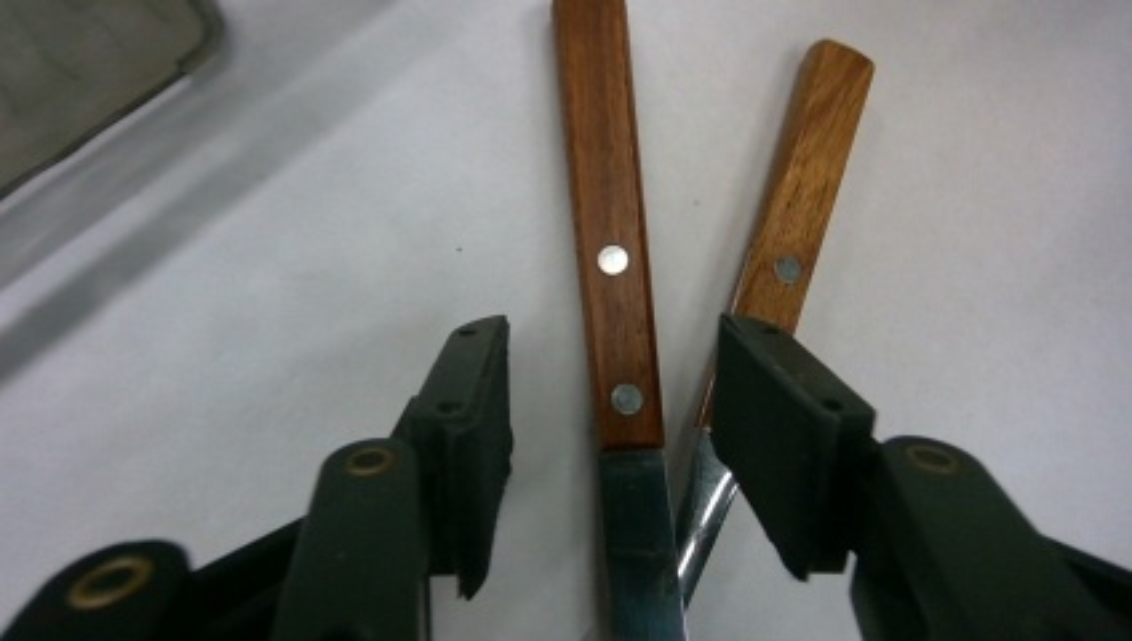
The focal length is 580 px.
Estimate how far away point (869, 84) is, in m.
0.14
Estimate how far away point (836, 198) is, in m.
0.14
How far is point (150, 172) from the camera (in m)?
0.11
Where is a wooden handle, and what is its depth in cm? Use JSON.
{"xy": [615, 340], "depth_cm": 11.3}
